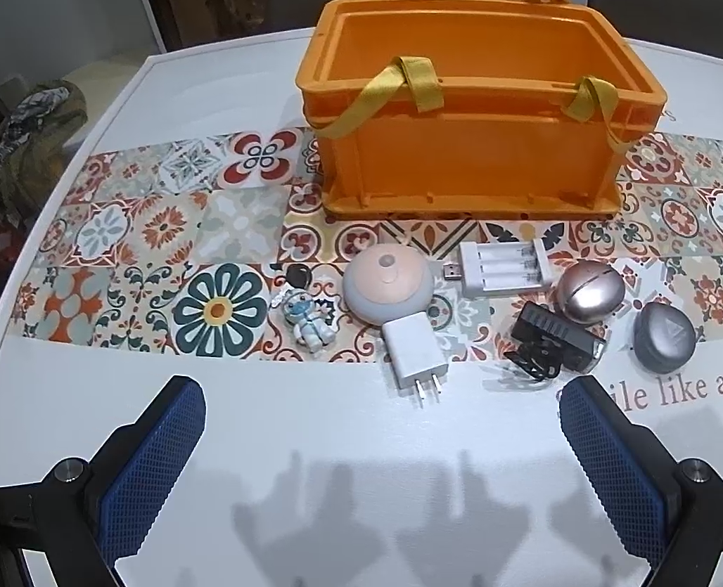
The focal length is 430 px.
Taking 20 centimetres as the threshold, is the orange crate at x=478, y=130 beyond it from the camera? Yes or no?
yes

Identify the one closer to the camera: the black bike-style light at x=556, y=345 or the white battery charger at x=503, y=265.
the black bike-style light

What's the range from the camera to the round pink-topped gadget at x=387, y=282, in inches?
12.8 inches

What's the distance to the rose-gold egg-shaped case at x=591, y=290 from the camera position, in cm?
30.6 centimetres

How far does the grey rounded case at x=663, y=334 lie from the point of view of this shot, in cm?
28.2 centimetres

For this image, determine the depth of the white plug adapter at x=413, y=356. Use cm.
30.3 centimetres

